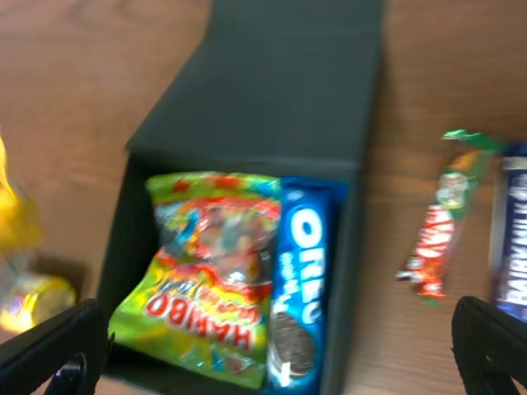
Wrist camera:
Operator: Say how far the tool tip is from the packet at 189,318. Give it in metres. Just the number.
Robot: 0.243
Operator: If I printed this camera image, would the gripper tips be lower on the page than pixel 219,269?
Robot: yes
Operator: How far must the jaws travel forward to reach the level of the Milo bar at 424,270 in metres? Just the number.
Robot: 0.151
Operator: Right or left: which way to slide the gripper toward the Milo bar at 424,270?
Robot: right
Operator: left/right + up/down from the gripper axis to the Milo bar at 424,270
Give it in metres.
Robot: 0.112 to the right / 0.092 down
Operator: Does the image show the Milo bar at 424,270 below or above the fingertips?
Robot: above
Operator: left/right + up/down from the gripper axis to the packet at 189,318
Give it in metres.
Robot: 0.077 to the left / 0.158 down
